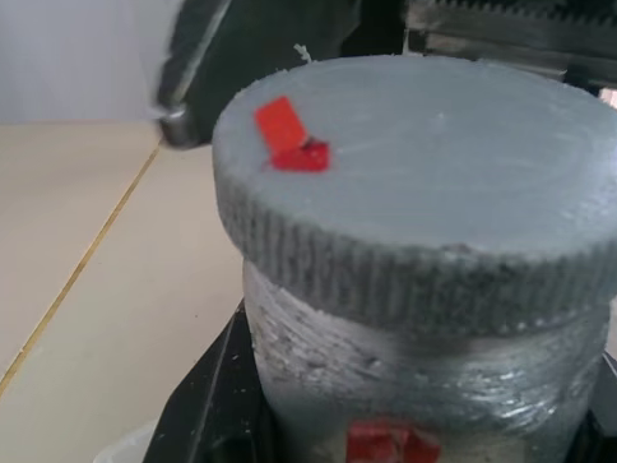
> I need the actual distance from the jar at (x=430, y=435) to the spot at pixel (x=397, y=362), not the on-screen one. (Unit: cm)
roughly 1.0 centimeters
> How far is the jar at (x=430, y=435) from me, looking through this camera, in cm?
roughly 5.2 centimeters
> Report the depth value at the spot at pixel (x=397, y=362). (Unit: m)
roughly 0.051 meters
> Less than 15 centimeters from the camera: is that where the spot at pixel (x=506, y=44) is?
yes
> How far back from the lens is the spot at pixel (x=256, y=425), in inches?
roughly 2.4 inches
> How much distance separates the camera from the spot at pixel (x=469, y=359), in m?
roughly 0.050 meters
